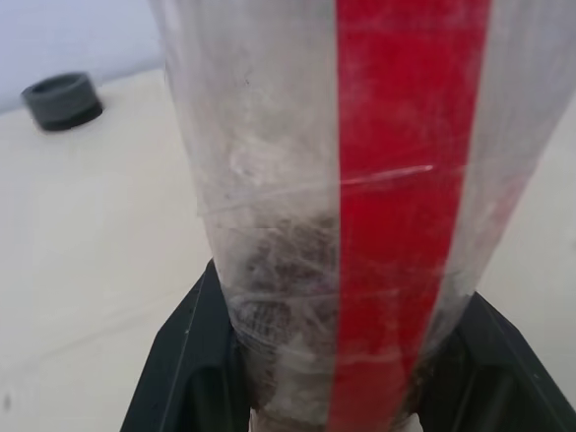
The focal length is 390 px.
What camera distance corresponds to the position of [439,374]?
0.216ft

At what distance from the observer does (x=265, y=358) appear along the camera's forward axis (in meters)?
0.062

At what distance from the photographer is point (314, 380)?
6.0cm

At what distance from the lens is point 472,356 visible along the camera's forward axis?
0.205 feet

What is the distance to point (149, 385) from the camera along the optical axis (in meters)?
0.057

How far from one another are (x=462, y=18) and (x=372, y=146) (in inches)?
0.83

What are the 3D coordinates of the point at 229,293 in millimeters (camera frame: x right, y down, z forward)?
(-9, 13, 63)

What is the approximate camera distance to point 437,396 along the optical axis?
66 mm

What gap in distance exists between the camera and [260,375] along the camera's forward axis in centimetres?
6.4

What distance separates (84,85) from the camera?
1.281ft

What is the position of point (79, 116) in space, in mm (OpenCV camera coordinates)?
(-209, -100, 386)

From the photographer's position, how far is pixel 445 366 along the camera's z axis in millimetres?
65

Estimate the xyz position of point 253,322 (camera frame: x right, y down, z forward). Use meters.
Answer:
(-0.005, 0.016, 0.060)
